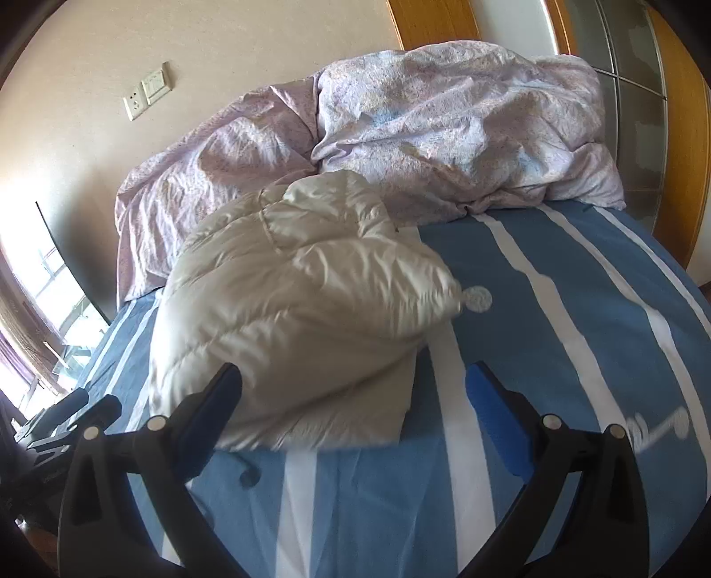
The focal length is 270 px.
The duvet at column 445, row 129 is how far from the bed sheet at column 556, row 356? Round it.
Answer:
roughly 33 centimetres
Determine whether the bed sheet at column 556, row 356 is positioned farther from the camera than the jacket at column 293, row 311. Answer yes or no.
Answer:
yes
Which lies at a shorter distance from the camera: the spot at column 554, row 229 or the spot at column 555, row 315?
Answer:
the spot at column 555, row 315
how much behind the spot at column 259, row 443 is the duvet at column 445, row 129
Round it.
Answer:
roughly 15 centimetres
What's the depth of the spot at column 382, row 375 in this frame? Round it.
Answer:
roughly 20 centimetres
